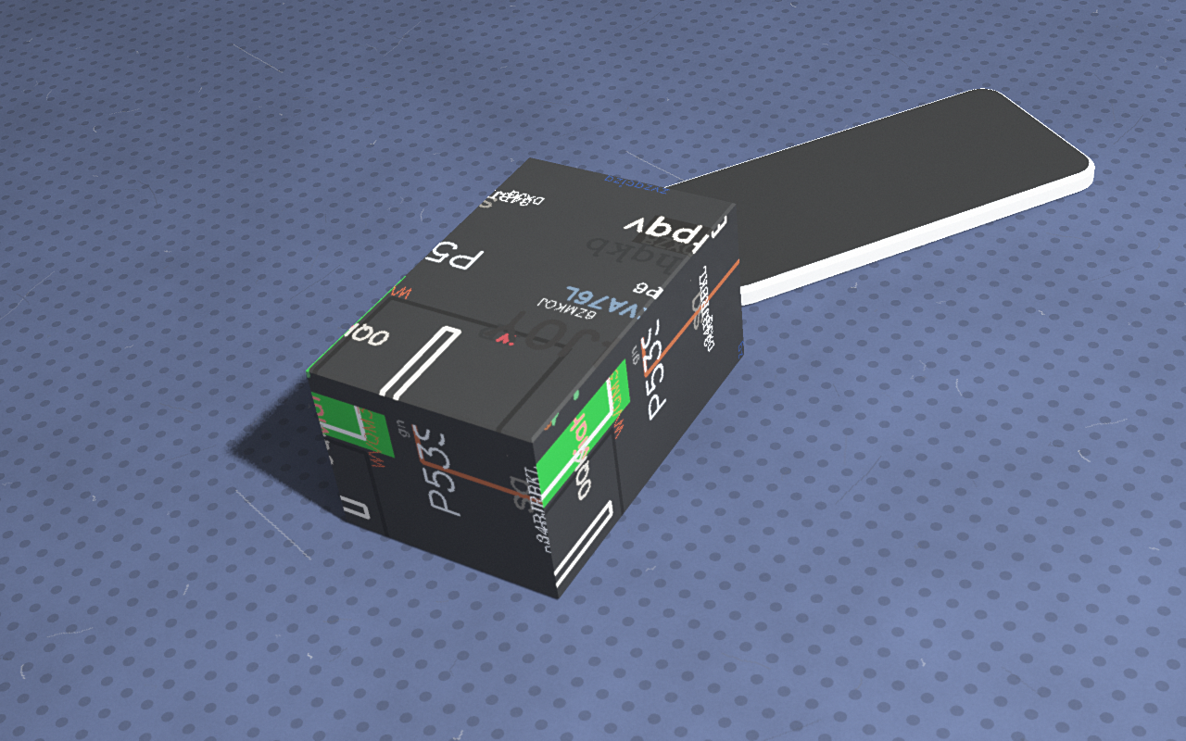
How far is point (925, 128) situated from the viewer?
61.0 cm

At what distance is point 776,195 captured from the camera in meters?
0.58

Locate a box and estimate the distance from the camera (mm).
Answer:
(534,370), 434 mm

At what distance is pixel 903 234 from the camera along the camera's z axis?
55.8cm

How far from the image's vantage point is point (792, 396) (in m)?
0.51

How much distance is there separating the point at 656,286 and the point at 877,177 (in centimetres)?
16.2

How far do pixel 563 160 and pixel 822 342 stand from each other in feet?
0.51

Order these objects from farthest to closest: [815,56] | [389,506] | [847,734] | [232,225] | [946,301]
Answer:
[815,56]
[232,225]
[946,301]
[389,506]
[847,734]

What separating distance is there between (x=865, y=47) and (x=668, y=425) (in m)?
0.27

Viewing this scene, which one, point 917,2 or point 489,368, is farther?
point 917,2

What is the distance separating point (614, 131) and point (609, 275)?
0.639 ft

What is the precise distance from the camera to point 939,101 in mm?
624

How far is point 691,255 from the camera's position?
470 mm

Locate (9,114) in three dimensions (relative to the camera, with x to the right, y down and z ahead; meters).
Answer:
(-0.261, -0.115, 0.713)

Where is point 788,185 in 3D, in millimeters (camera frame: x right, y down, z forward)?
(72, -68, 588)

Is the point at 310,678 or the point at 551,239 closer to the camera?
the point at 310,678

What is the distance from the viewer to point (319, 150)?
0.66 meters

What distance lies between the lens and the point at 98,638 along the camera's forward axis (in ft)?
1.50
